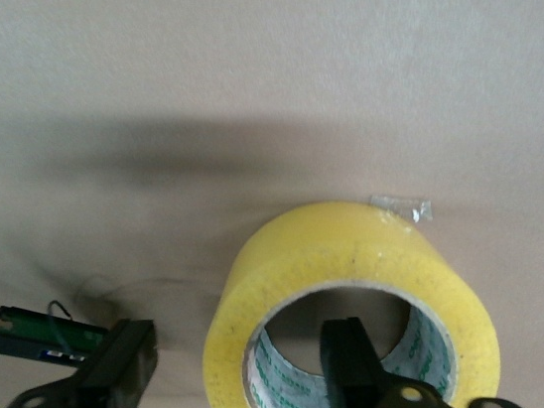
### From where this photo was taken, how far away is the spot at pixel (270, 146) (centimetres)?
around 16.9 cm

### Tell me the distance between the spot at pixel (204, 96) and the spot at pixel (430, 375). In centimetres, please.
around 15.1 cm

### Using depth, how far is the spot at pixel (482, 48) from the spot at pixel (444, 191) (centimetres)?
around 6.0 cm

### From the camera, how far is the spot at pixel (482, 48) (centimetres)?
around 15.5 cm

### Judging from the image, how far is the spot at pixel (29, 303) from the spot at pixel (270, 146) (centimetres)?
around 14.9 cm

### Where along the depth axis is the spot at pixel (430, 375), counting from the camera (centimetres)?
around 16.1 cm

